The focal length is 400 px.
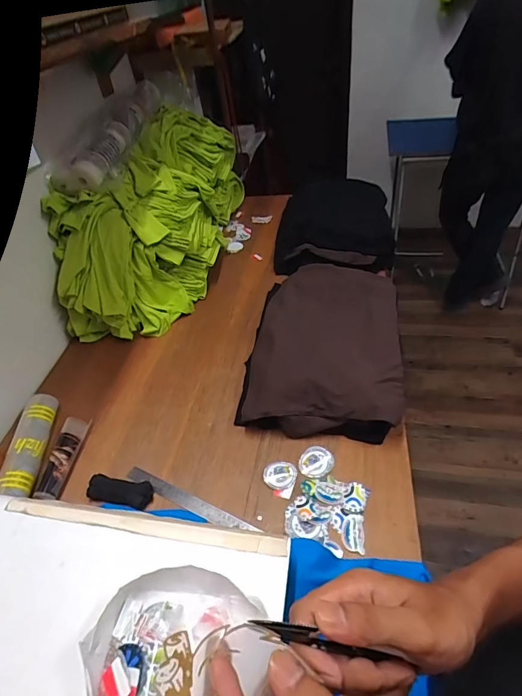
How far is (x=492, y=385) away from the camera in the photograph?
183.4 centimetres

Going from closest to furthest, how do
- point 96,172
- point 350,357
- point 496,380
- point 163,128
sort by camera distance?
point 350,357 < point 96,172 < point 163,128 < point 496,380

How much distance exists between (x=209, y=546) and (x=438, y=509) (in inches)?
48.04

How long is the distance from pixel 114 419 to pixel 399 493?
64.3cm

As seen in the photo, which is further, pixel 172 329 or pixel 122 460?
pixel 172 329

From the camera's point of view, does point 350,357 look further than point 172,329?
No

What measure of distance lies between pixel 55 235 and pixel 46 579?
2.789 feet

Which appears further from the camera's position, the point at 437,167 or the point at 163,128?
the point at 437,167

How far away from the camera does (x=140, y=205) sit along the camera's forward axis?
1040mm

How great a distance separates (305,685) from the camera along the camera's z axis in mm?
201

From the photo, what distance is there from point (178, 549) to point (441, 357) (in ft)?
5.807

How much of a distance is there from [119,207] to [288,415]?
69.3cm

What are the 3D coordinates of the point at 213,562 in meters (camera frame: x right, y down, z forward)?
(-0.064, 0.287, 0.530)

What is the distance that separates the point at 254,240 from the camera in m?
1.426

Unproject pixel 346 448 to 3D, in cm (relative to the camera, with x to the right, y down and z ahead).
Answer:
(17.7, 20.9, 82.3)

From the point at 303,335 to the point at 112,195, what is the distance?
0.622m

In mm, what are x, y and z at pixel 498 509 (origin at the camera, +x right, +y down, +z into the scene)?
(863, 588, 1438)

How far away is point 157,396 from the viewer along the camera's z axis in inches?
38.22

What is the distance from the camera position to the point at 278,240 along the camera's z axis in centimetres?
124.9

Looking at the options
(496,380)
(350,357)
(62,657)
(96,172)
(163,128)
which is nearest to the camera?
(62,657)

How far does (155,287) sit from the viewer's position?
1118 millimetres

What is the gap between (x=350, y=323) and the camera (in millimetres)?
993

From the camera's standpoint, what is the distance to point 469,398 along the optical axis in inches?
70.59
